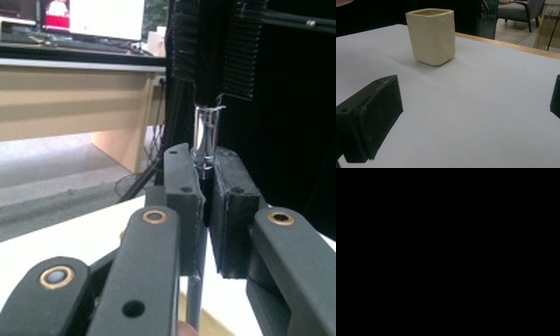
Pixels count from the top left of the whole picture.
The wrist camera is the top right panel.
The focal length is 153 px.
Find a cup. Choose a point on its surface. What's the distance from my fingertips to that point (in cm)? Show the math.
Where the fingertips would meet: pixel (477, 92), depth ≈ 11.2 cm
Cup: pixel (431, 37), depth ≈ 30.2 cm
Ahead = object depth - fingertip depth = 30.2 - 11.2 = 19.0 cm
Right of the fingertips ≈ -7.6 cm
Down from the fingertips ≈ -9.9 cm
Total distance = √(ahead² + right² + down²) = √(19.0² + (-7.6)² + (-9.9)²) = 22.7 cm
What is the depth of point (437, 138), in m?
0.188
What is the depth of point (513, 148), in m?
0.176
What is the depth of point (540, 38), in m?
1.473
